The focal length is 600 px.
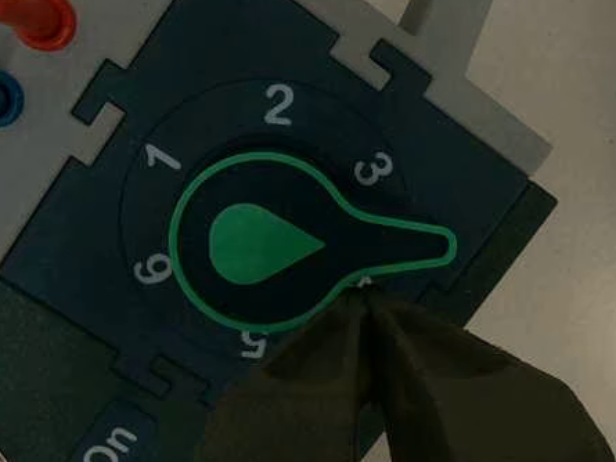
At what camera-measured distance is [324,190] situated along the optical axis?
0.436ft

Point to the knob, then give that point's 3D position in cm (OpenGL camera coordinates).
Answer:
[262,244], at (-1.0, -0.3, -13.4)

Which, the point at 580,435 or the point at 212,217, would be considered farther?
the point at 212,217

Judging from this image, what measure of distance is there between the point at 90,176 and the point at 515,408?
11.4 centimetres

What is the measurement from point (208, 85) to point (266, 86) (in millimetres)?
14

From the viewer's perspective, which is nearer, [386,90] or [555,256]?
[386,90]

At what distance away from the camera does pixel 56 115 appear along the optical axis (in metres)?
0.15

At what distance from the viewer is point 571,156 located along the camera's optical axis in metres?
0.24

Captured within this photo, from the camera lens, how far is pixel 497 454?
0.234 feet

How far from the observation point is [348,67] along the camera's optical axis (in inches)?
5.78

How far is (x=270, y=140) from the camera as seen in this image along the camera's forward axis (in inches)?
5.91

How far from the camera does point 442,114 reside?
0.15 meters

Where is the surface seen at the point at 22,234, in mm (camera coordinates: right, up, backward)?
(-71, -1, -152)

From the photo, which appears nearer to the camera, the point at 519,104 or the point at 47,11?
the point at 47,11

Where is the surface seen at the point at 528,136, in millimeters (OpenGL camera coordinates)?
(57, 25, -153)

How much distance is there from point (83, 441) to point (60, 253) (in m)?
0.05

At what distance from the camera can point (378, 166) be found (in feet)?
0.50

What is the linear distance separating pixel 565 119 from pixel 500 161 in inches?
4.09
